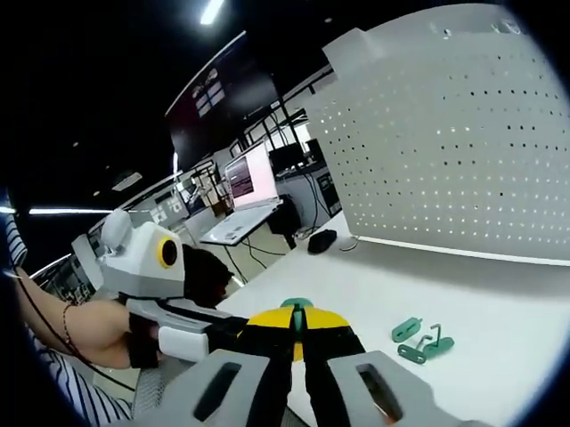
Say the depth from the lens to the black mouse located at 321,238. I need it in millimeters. Roughly 536 millimeters.
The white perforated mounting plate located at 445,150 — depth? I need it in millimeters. Roughly 212 millimeters.
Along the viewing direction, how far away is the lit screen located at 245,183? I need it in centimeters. Roughly 79.1 centimeters from the viewpoint.
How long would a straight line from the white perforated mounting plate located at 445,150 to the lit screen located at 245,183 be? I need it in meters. Roughly 0.738 meters in a straight line.
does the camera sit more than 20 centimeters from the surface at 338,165 Yes
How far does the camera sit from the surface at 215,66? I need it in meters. I'd say 0.483 meters.
